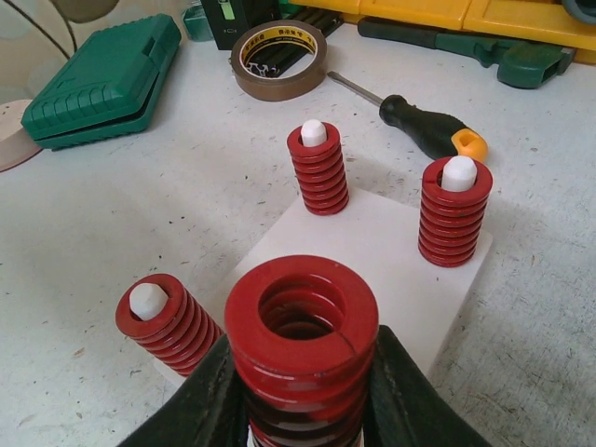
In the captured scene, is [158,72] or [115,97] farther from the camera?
[158,72]

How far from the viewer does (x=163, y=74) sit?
0.415 m

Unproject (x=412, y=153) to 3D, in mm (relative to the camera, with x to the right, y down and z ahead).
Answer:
(89, -52, 274)

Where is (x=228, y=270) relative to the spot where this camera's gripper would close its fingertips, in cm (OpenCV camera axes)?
(-4.4, -0.2, 13.8)

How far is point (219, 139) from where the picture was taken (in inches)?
13.19

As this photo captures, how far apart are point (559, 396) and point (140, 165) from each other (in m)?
0.337

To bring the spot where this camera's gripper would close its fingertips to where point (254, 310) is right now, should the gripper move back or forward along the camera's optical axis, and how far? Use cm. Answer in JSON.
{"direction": "back", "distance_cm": 1.7}

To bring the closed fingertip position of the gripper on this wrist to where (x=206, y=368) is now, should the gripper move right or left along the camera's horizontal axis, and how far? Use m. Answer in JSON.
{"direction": "left", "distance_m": 0.018}

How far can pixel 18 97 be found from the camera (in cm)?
46.5

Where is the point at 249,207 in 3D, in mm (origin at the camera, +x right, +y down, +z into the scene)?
(-34, -11, 268)

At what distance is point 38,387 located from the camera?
0.204 m

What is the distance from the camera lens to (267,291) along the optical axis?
84mm

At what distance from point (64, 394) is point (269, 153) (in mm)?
216

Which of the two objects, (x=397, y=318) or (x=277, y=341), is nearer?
(x=277, y=341)

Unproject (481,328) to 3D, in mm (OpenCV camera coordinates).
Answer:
(94, 53, 180)

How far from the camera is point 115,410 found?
0.187 metres

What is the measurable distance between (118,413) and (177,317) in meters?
0.086

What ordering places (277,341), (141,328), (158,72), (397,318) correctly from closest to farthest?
(277,341) → (141,328) → (397,318) → (158,72)

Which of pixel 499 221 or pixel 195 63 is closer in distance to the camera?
pixel 499 221

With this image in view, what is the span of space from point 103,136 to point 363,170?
0.266 m

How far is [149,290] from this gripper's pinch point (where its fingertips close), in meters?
0.077

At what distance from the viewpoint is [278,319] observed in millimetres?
92

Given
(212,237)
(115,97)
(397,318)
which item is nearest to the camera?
(397,318)

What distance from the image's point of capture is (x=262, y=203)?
0.269 metres

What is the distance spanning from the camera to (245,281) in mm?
86

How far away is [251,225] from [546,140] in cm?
21.9

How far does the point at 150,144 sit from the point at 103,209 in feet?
0.277
